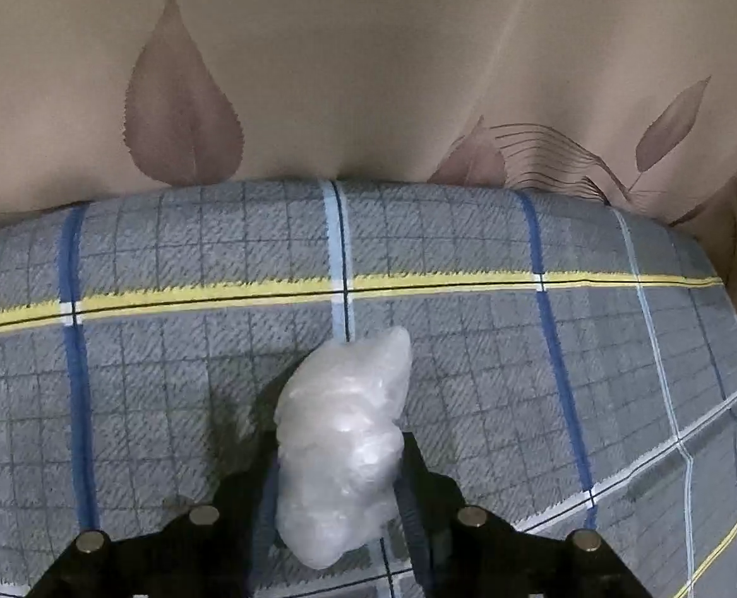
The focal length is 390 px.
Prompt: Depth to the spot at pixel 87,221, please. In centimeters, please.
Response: 11.6

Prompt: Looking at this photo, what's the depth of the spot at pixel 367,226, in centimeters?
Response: 15.0

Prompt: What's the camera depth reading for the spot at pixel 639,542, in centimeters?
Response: 13.7

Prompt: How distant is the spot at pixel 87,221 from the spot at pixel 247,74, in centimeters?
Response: 8.0

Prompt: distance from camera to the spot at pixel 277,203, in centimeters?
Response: 14.0

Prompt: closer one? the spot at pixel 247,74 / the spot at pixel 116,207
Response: spot at pixel 247,74

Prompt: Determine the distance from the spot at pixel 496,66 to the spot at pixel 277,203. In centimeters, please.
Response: 9.9

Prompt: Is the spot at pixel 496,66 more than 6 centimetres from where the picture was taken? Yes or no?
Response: yes

